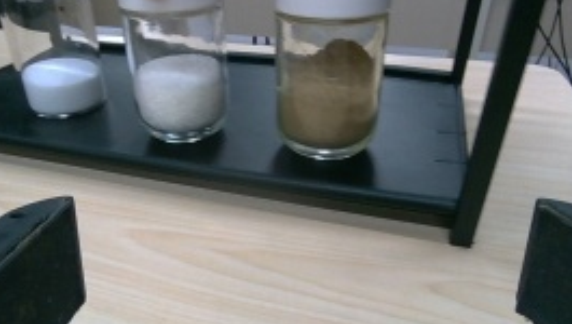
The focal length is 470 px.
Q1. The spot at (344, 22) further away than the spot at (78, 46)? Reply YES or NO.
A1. NO.

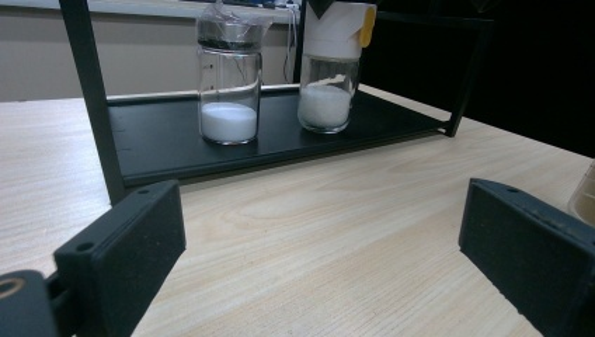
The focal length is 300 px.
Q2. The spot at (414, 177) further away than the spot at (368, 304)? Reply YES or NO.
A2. YES.

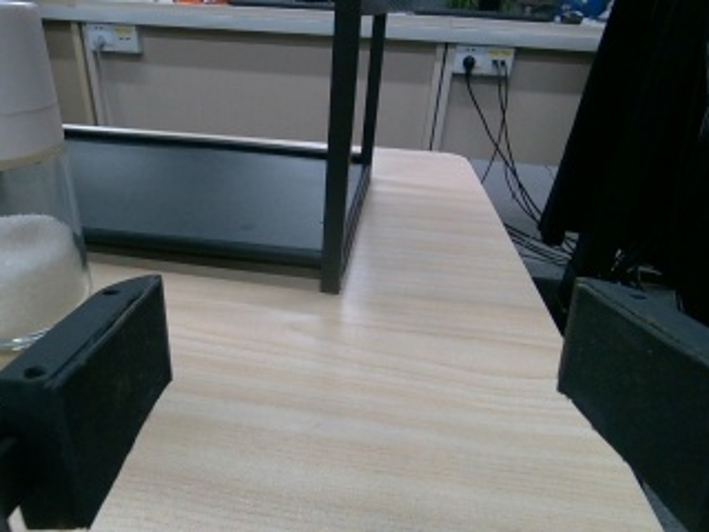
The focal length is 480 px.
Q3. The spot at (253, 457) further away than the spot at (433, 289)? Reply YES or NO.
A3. NO.

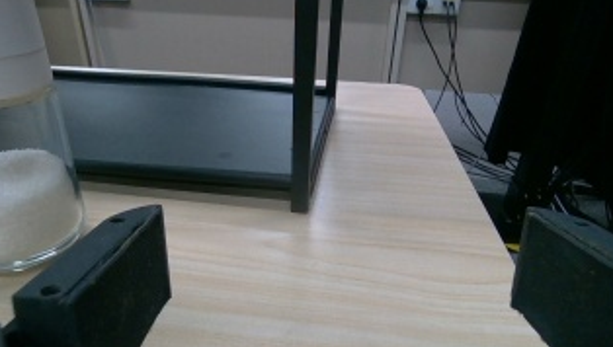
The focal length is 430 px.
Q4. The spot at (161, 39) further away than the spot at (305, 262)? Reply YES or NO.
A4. YES.

